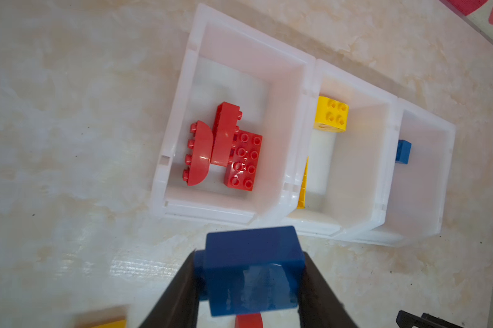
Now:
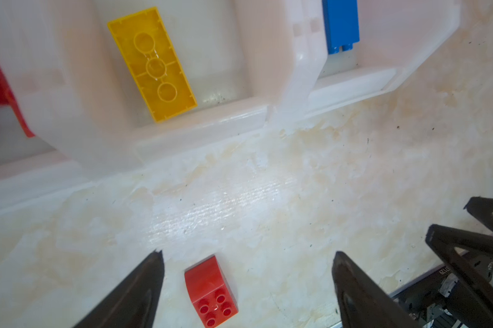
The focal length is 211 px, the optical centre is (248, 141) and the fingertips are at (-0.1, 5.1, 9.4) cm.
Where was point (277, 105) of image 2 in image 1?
[347, 230]
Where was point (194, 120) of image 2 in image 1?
[300, 214]
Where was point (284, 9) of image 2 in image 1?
[373, 195]
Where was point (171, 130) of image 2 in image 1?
[291, 215]
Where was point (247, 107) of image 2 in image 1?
[330, 223]
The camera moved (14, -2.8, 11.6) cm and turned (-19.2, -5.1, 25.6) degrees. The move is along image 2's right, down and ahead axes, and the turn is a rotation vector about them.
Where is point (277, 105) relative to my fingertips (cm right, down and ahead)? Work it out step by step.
Same point in image 1: (347, 230)
Lens distortion: small
With the camera's turn undone = (347, 230) rotated by (19.2, 5.1, -25.6) degrees = (379, 105)
Shift in x = 379 − 277 = 102 px
Pixels from centre = 379 − 248 = 131 px
Depth = (focal length × move right − pixels from centre × move ahead) ÷ shift = (211 × 14 − 131 × 11.6) ÷ 102 = (2954 − 1519.6) ÷ 102 = 1434.4 ÷ 102 = 14.1 cm
Right of the camera = (x − centre x) × depth ÷ focal length = (277 − 248) × 14.1 ÷ 211 = 1.9 cm
Down from the camera = (y − centre y) × depth ÷ focal length = (105 − 141) × 14.1 ÷ 211 = -2.4 cm
From the fingertips = (right, down, depth) − fingertips = (1.9, -2.4, 14.1) − (-0.1, 5.1, 9.4) = (2.0, -7.5, 4.7) cm
Is that point where the fingertips would close? no
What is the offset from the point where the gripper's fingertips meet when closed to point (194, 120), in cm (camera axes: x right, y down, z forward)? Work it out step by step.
Same point in image 1: (300, 214)
Lens distortion: small
With the camera's turn undone = (300, 214) rotated by (19.2, 5.1, -25.6) degrees = (329, 111)
Shift in x = 329 − 194 = 135 px
Pixels from centre = 329 − 248 = 81 px
Depth = (focal length × move right − pixels from centre × move ahead) ÷ shift = (211 × 14 − 81 × 11.6) ÷ 135 = (2954 − 939.6) ÷ 135 = 2014.4 ÷ 135 = 14.9 cm
Right of the camera = (x − centre x) × depth ÷ focal length = (194 − 248) × 14.9 ÷ 211 = -3.8 cm
Down from the camera = (y − centre y) × depth ÷ focal length = (120 − 141) × 14.9 ÷ 211 = -1.5 cm
From the fingertips = (right, down, depth) − fingertips = (-3.8, -1.5, 14.9) − (-0.1, 5.1, 9.4) = (-3.7, -6.6, 5.5) cm
Is that point where the fingertips would close? no
